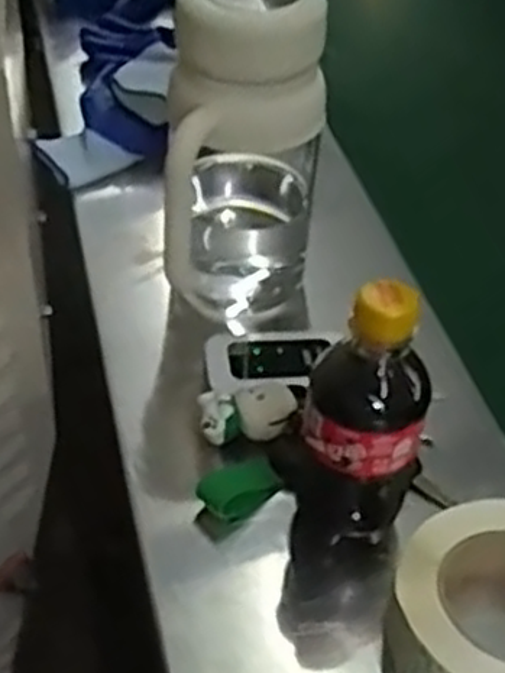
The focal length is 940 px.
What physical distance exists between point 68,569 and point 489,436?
759 mm

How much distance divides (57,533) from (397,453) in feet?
2.72

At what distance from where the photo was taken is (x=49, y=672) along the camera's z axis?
116.4 centimetres

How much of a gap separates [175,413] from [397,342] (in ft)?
0.93

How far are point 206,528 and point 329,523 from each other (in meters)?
0.08

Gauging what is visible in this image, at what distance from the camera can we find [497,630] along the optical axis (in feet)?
1.69

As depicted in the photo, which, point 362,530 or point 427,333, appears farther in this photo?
point 427,333

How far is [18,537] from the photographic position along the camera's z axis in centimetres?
76.0

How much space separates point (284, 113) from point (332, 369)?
0.628 ft

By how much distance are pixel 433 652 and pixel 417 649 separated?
11 mm

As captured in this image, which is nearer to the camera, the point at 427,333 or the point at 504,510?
the point at 504,510

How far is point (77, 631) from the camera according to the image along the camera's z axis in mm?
1191

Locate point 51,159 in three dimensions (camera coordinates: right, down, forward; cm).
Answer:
(-16.6, -14.3, 80.3)

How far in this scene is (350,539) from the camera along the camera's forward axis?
519mm

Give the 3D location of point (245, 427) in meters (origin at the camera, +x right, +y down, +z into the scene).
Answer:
(-0.004, 0.056, 0.568)

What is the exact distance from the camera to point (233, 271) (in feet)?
2.21

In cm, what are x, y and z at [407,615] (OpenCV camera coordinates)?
(7.6, 13.7, 45.1)

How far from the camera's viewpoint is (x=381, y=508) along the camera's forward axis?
506 millimetres

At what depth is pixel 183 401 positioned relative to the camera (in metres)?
0.69

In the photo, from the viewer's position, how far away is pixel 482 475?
0.59m
